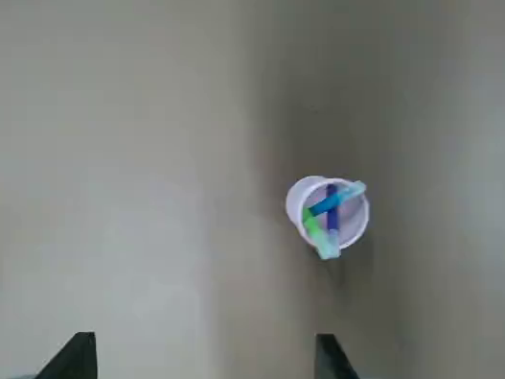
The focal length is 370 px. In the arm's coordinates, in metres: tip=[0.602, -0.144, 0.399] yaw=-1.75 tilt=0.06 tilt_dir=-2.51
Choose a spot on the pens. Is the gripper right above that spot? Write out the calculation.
Pens: at (332, 214)
Spot straight below the gripper: (215, 207)
Error right in the picture ≈ 0.157 m
Error up in the picture ≈ -0.002 m
Picture right, in the arm's axes = (cos(yaw), sin(yaw)) = (cos(-1.75), sin(-1.75)) = (-0.178, -0.984)
Picture up, in the arm's axes = (-sin(yaw), cos(yaw)) = (0.984, -0.178)
Move = error right × picture right + error up × picture up = 0.157 × (-0.178, -0.984) + (-0.002) × (0.984, -0.178) = (-0.030, -0.154) m
New position = tip + move = (0.602, -0.144) + (-0.030, -0.154) = (0.572, -0.298) m
Distance to move = √((-0.030)² + (-0.154)²) = 0.157 m
Lined up (within 0.02 m)? 0.157 ≥ 0.02, so no
